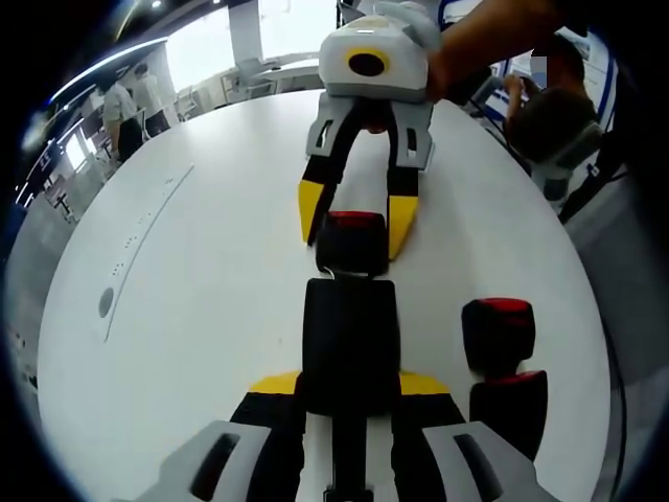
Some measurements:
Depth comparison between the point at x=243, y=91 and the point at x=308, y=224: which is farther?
The point at x=243, y=91 is further away.
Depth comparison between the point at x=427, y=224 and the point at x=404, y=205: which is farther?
The point at x=427, y=224 is further away.
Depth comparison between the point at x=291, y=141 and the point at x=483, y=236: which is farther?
The point at x=291, y=141 is further away.
